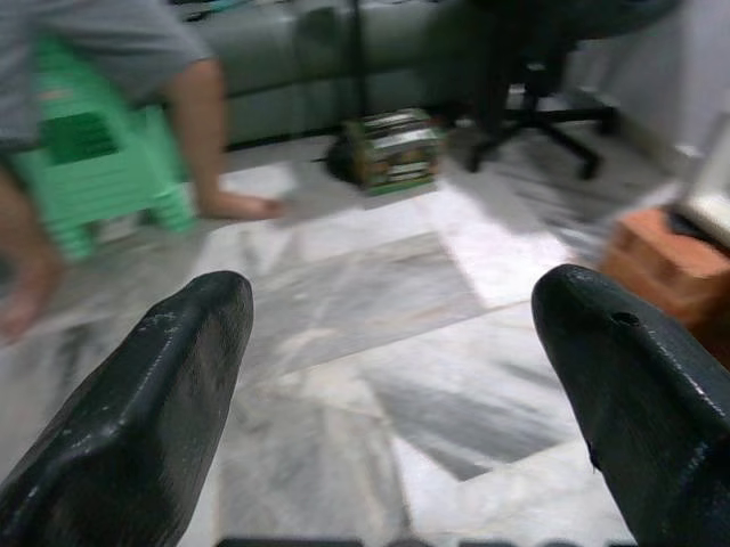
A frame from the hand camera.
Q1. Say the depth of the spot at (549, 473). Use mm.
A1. 759 millimeters

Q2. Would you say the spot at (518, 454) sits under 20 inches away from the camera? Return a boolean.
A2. false

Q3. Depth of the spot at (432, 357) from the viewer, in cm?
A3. 92.5 centimeters

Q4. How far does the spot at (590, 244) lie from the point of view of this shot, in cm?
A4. 113.6 centimeters

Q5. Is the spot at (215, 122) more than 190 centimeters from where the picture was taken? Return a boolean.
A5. false

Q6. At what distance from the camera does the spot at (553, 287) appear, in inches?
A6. 3.7 inches

